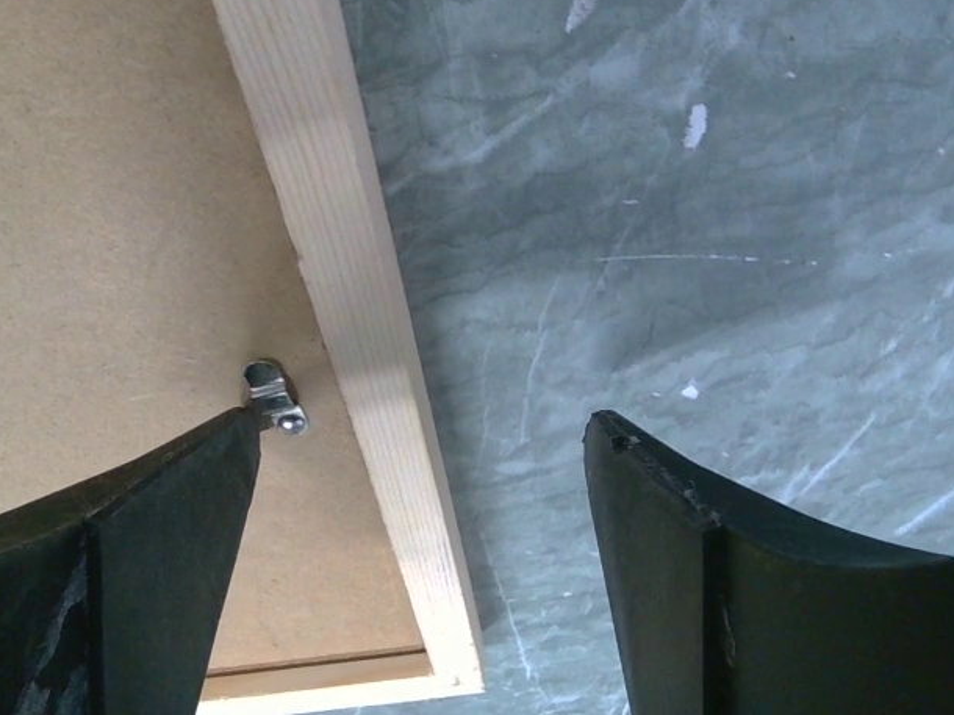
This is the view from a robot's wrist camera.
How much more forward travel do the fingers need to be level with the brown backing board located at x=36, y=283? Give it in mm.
approximately 8 mm

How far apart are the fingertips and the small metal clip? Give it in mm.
approximately 33 mm

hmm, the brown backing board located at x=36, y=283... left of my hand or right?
left

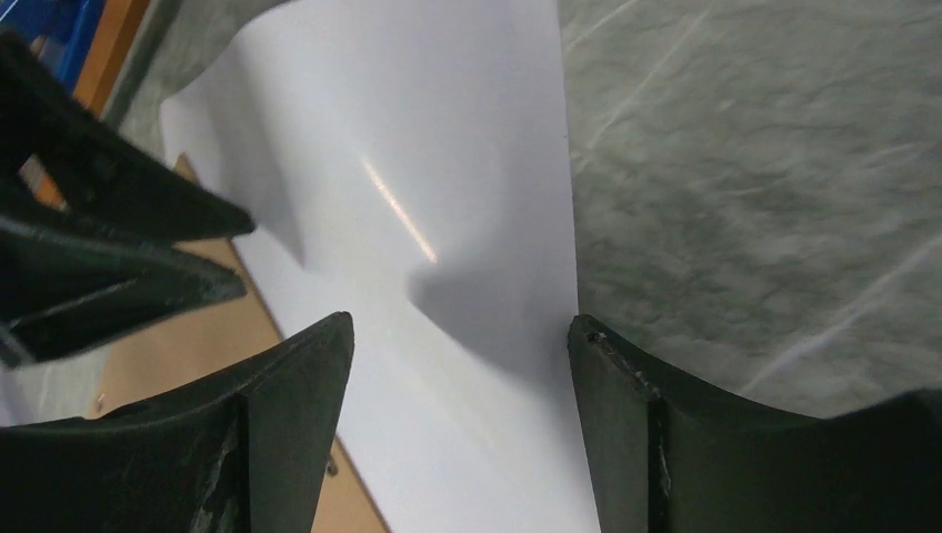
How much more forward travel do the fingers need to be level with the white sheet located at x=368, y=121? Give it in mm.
approximately 89 mm

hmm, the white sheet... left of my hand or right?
left

